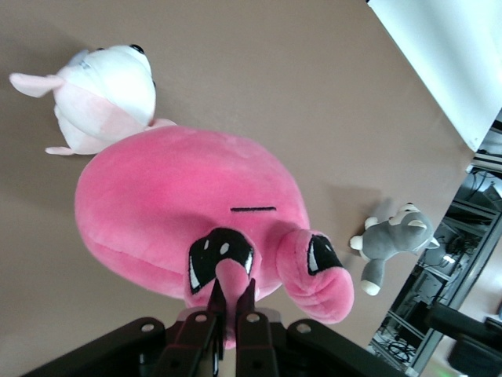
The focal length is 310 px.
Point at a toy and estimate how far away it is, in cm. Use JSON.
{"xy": [182, 207], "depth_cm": 19.1}
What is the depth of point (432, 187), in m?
0.980
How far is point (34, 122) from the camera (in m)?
0.414
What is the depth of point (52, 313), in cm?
50.2
